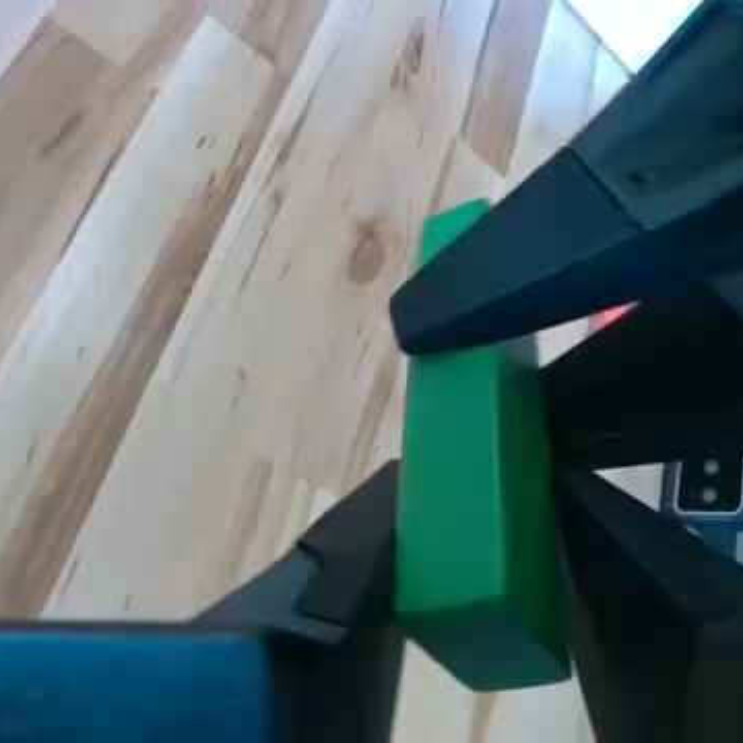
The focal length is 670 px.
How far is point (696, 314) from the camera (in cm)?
11.8
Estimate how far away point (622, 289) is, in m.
0.090
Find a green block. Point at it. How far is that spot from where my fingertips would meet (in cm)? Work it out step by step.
Where the fingertips would meet: pixel (489, 494), depth ≈ 11.0 cm
Green block: pixel (479, 591), depth ≈ 7.4 cm
Forward = object depth - fingertip depth = 7.4 - 11.0 = -3.6 cm
Right of the fingertips ≈ -0.4 cm
Down from the fingertips ≈ 0.5 cm
Distance = √(forward² + right² + down²) = √((-3.6)² + (-0.4)² + 0.5²) = 3.7 cm
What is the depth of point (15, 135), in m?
0.229
